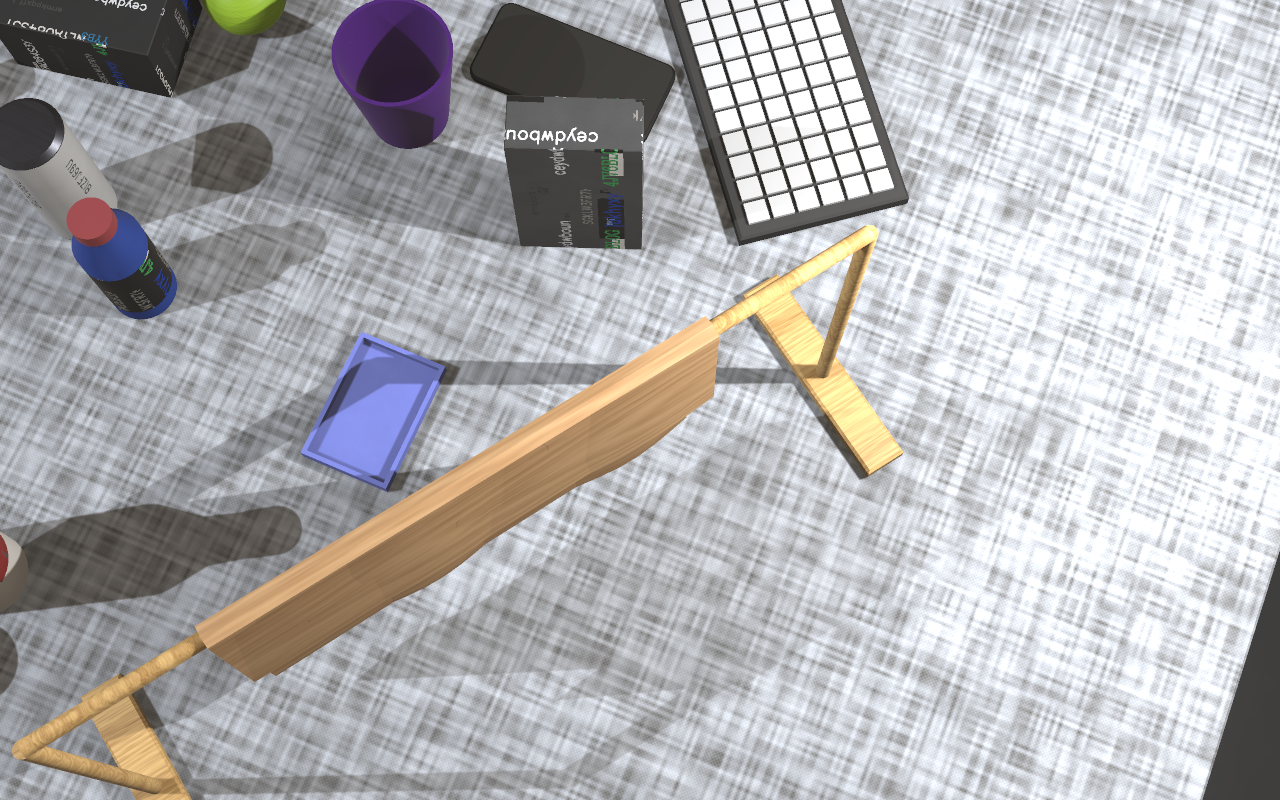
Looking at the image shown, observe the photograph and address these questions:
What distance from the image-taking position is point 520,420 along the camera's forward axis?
1.237m

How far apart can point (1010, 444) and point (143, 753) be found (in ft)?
2.086

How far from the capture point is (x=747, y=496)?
122.1 centimetres

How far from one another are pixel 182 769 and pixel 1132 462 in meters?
0.693

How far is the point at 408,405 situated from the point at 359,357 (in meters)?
0.052

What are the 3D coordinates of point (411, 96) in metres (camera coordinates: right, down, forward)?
(-0.173, -0.230, 1.306)

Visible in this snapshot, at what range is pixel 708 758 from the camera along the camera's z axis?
1.168 meters

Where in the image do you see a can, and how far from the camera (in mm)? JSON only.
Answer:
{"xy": [48, 162], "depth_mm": 1155}

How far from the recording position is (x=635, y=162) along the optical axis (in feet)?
3.699

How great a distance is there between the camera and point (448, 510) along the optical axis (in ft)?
3.109

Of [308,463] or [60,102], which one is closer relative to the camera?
[308,463]

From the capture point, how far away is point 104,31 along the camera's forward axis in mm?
1249

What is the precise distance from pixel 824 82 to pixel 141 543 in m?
0.600

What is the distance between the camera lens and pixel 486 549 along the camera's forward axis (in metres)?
1.209

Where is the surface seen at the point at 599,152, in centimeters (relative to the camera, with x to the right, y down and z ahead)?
(-2.6, -16.0, 111.4)

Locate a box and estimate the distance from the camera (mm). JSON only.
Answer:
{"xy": [576, 170], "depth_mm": 1142}

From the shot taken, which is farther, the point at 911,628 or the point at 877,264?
the point at 877,264

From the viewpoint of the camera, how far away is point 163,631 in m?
1.192

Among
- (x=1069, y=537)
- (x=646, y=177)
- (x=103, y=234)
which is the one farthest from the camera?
(x=646, y=177)
